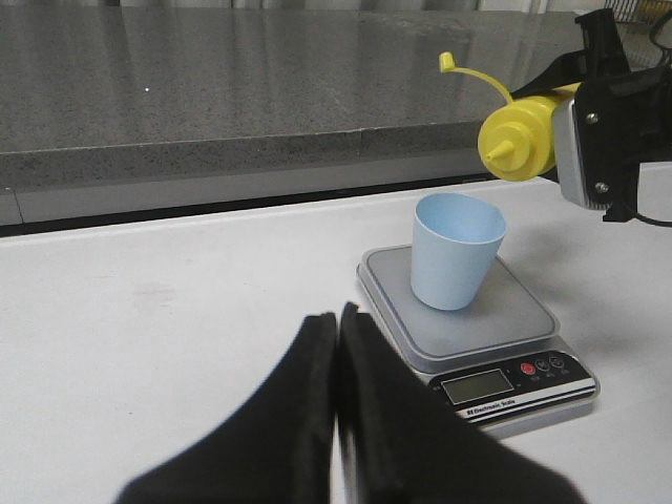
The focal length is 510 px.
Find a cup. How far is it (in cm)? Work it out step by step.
Position in the image: (458, 228)
Edge pixels: (453, 309), (462, 195)
Size in the image = √((462 − 453)² + (309 − 195)²) = 114 px
Actual size ≈ 9.8 cm
Distance from the camera = focal length × actual size / size in the image = 510 × 9.8 / 114 = 43.8 cm
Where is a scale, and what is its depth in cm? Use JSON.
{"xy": [494, 356], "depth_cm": 42.4}
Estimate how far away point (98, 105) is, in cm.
59.7
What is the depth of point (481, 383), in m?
0.405
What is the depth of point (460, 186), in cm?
71.3
